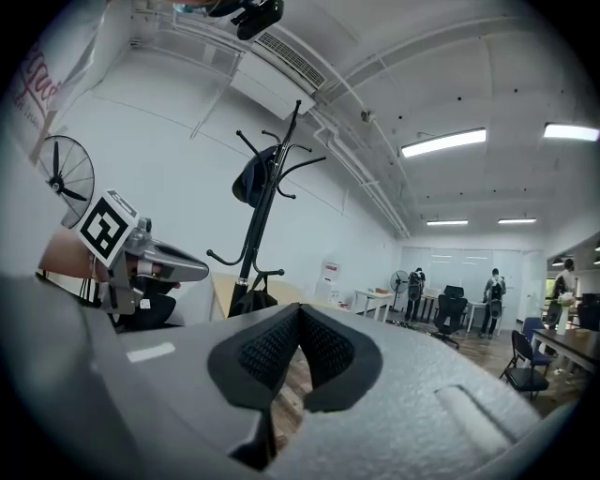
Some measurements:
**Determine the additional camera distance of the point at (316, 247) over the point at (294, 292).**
0.78 m.

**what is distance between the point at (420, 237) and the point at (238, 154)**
5.39 m.

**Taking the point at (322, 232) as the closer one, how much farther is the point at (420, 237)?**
1.61 m.

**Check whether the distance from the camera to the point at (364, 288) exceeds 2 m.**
Yes.

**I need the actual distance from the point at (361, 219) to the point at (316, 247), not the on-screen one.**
1.49 m.

